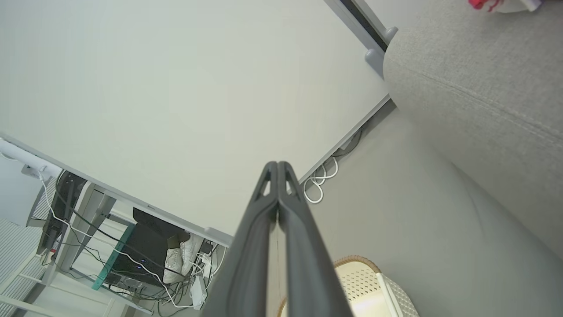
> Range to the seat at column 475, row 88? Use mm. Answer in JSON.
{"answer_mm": 210}
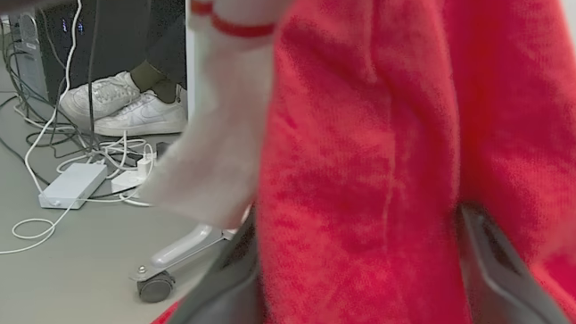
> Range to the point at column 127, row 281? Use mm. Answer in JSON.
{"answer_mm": 920}
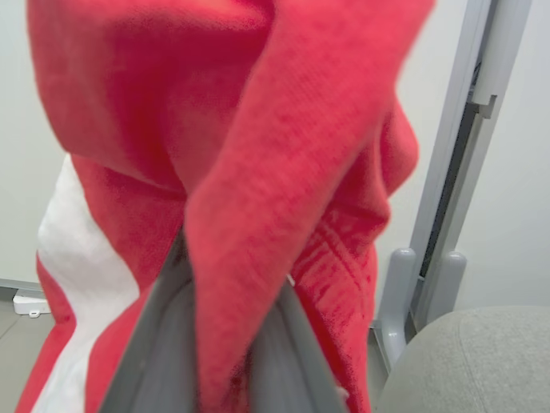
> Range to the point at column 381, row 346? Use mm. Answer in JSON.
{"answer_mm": 732}
